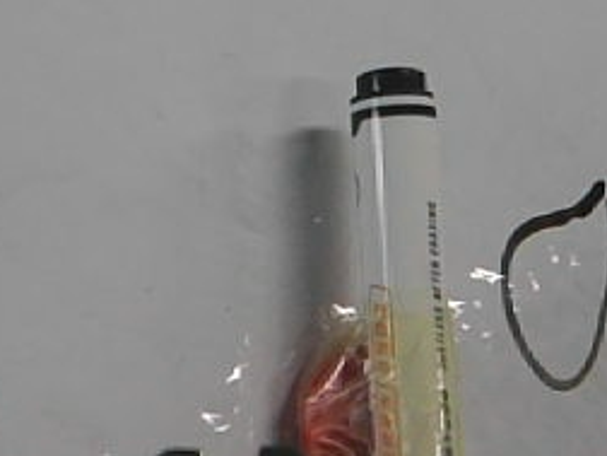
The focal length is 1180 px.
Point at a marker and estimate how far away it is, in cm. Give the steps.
Pixel: (413, 367)
Opposite edges: (370, 376), (456, 370)
Size in pixels = sqrt((456 - 370)^2 + (376 - 370)^2) = 86 px
Real size: about 1.6 cm
Depth = focal length * real size / size in pixels = 1180 * 1.6 / 86 = 22.0 cm
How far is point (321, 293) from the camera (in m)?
0.230
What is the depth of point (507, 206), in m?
0.258
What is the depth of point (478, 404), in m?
0.249
